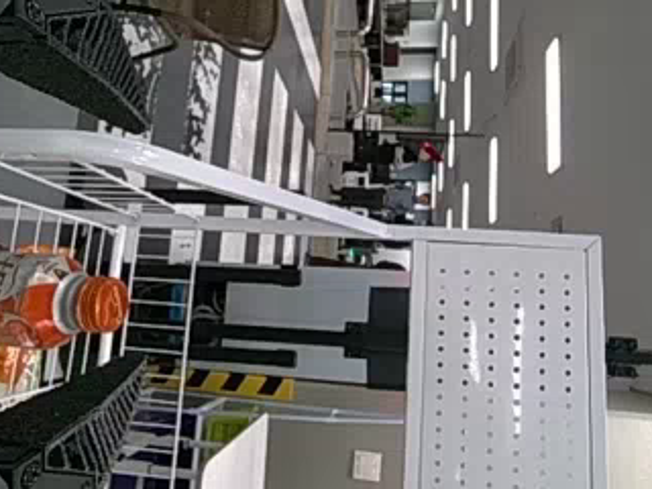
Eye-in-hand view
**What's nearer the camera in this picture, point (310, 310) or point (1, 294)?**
point (1, 294)

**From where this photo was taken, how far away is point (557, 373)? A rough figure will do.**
about 0.4 m

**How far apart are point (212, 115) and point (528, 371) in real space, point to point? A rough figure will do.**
about 2.9 m

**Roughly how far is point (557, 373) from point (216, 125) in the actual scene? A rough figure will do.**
about 2.9 m

